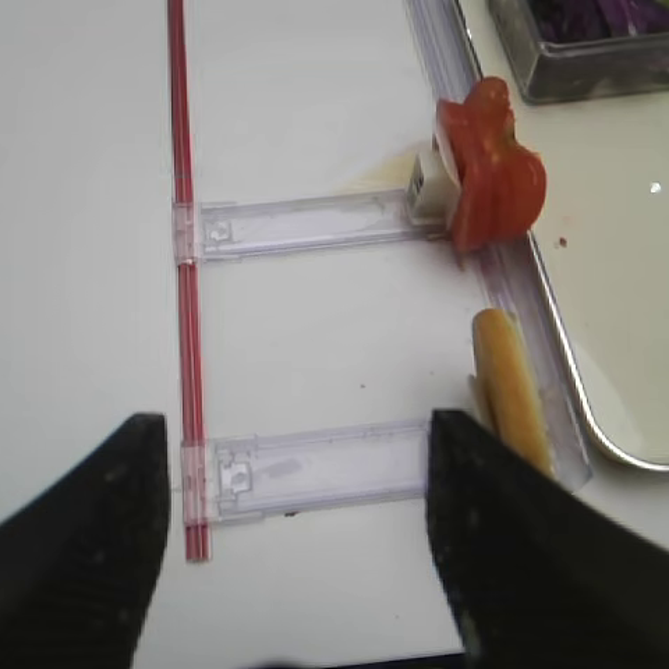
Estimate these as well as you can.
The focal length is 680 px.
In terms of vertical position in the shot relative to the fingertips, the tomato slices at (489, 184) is further up.
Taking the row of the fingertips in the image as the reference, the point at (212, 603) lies below it.
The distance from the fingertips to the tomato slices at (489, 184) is 9.6 in.
